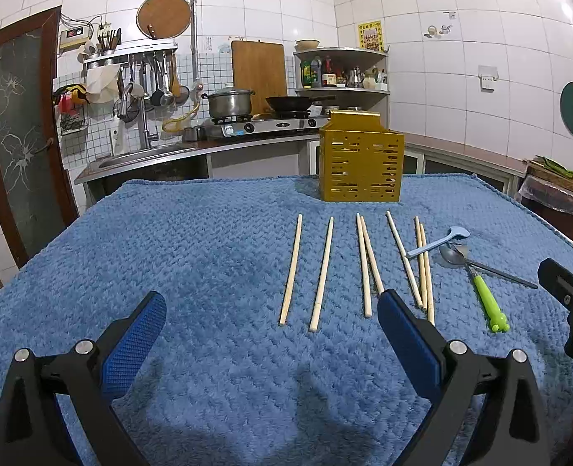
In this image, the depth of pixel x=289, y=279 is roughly 10.5 inches.
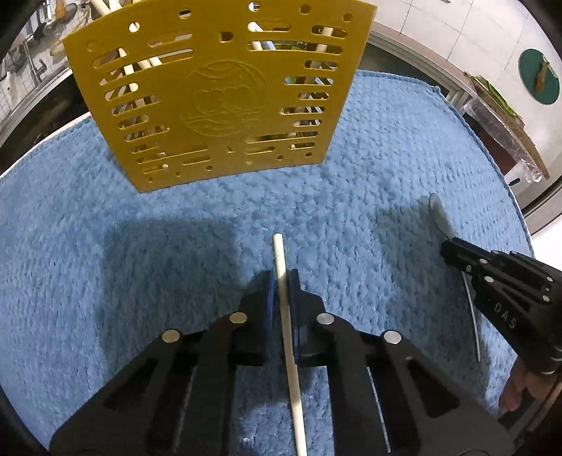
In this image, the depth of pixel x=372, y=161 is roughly 7.1 inches.
